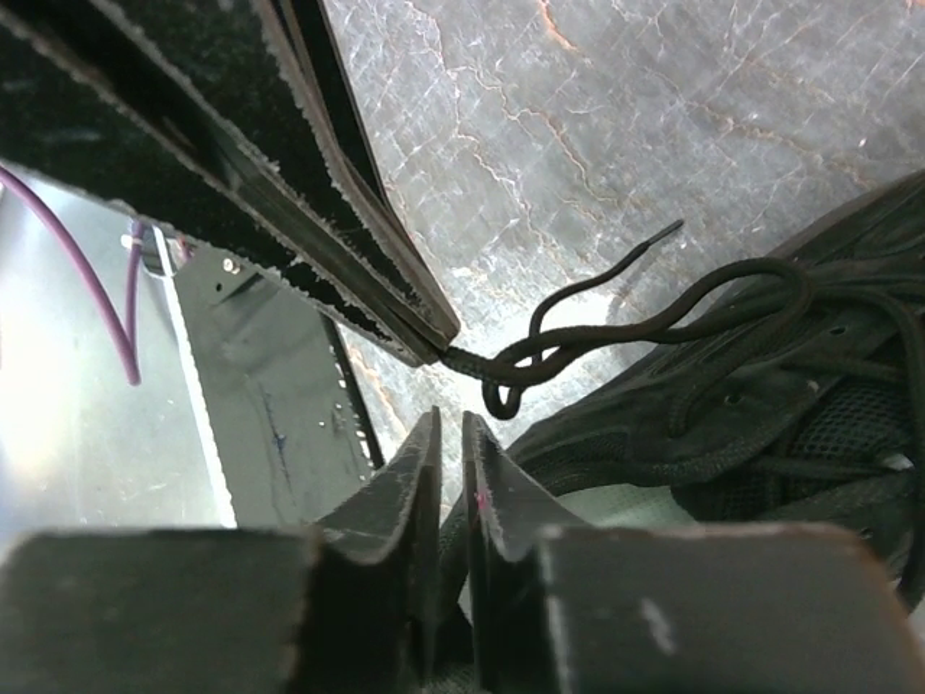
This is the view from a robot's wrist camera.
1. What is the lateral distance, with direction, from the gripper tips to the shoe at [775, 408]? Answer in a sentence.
Laterally, the shoe at [775, 408] lies away from the gripper tips by 2.8 inches to the right.
